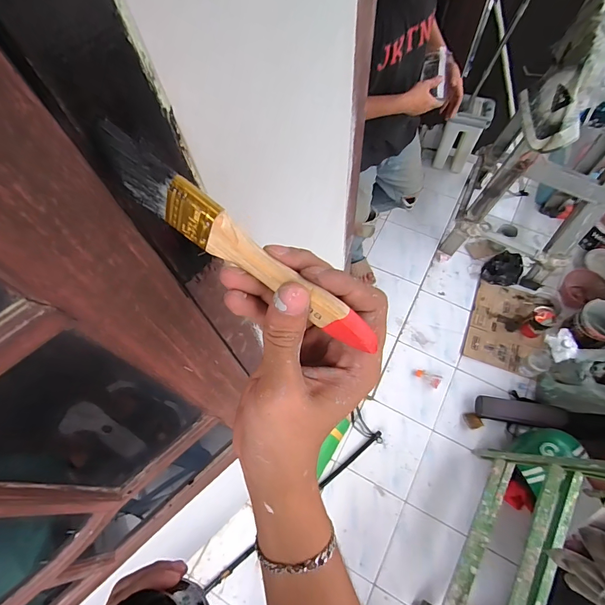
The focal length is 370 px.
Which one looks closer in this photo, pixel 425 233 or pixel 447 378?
pixel 447 378

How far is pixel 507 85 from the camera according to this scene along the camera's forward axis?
1630 millimetres

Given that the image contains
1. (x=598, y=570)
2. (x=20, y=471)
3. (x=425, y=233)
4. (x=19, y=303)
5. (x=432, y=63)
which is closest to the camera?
(x=19, y=303)

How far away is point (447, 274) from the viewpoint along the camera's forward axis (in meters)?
1.944

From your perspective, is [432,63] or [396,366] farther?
[396,366]

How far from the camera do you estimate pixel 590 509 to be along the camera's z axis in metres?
1.080

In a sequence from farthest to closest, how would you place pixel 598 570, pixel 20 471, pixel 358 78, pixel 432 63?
pixel 20 471 > pixel 432 63 > pixel 598 570 > pixel 358 78

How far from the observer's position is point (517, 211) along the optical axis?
80.58 inches

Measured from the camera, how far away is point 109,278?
0.743ft

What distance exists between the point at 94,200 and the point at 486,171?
2.066 meters

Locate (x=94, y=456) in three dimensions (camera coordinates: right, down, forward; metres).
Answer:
(-0.664, 0.492, 1.196)

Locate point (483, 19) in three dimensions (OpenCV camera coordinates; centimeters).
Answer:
(76.9, -120.2, 158.7)

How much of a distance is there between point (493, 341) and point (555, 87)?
3.219ft

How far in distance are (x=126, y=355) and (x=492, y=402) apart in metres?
1.585

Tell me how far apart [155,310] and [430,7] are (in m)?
0.988

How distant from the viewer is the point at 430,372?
1609 mm

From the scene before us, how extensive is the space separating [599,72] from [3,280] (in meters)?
1.402

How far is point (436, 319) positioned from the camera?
5.811 ft

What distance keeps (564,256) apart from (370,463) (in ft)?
3.842

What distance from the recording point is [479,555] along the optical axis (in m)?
1.142

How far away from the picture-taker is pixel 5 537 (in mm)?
1141

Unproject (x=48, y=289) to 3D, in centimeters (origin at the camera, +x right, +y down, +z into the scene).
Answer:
(-13.9, -0.7, 20.5)

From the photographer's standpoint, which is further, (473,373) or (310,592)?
(473,373)
